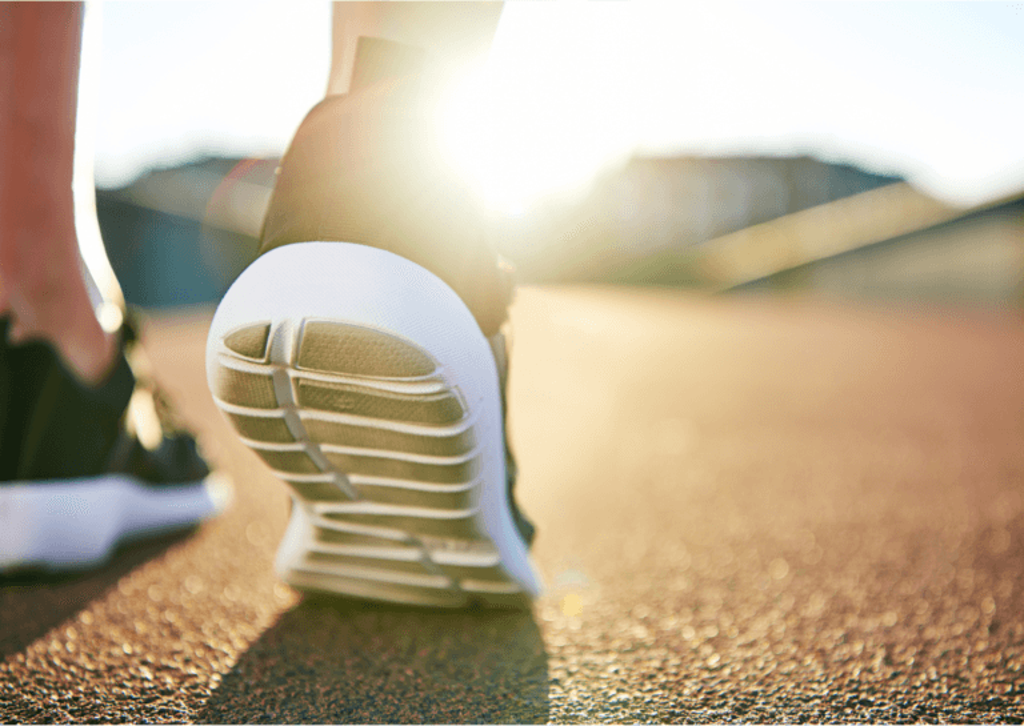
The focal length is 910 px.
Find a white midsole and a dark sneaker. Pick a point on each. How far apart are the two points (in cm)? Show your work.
White midsole: pixel (391, 315), depth ≈ 26.2 cm
Dark sneaker: pixel (379, 361), depth ≈ 26.4 cm
Offset in the image plane ≈ 1.4 cm
Depth offset = 26.4 − 26.2 = 0.2 cm
Straight-line distance = √(offset in the image plane² + depth offset²) = √(1.4² + 0.2²) = 1.4 cm
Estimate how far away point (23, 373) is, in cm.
33.5
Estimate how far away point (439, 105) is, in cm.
29.9
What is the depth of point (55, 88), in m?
0.34
